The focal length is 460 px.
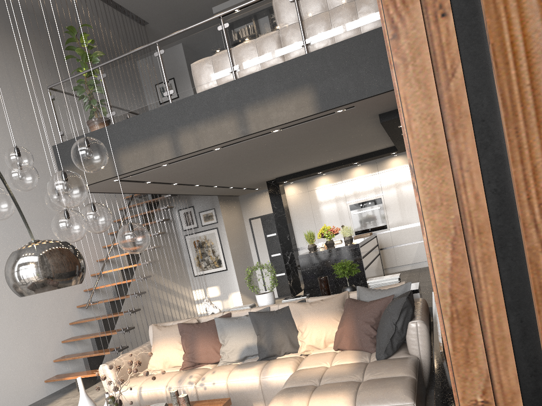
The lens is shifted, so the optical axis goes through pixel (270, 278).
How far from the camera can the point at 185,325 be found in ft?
16.1

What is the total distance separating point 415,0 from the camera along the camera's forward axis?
554 mm

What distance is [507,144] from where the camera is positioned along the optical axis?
54 cm

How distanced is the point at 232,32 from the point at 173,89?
91 cm

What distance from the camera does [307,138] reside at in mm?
6034

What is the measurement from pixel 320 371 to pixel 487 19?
3265mm

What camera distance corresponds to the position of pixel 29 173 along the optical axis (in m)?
3.32

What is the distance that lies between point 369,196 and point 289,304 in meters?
5.44

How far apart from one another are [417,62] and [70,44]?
9.57m

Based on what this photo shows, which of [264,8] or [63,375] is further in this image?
[63,375]

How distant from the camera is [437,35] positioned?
22.0 inches

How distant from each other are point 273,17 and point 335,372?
12.3ft

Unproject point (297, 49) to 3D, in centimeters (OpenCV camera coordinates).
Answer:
(28, -239, 483)

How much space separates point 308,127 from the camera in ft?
17.7

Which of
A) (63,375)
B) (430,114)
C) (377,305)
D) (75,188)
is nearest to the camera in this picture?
(430,114)

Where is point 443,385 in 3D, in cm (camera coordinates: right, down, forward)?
(99, 62, 267)

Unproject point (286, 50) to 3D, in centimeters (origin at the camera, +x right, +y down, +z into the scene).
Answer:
(16, -240, 487)

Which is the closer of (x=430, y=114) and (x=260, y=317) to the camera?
(x=430, y=114)

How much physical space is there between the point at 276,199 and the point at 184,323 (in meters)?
5.21

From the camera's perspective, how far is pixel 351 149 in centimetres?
782

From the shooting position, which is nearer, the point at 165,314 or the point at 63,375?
the point at 63,375

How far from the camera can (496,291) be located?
581 mm

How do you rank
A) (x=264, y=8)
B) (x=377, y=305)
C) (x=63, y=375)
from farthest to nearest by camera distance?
(x=63, y=375), (x=264, y=8), (x=377, y=305)
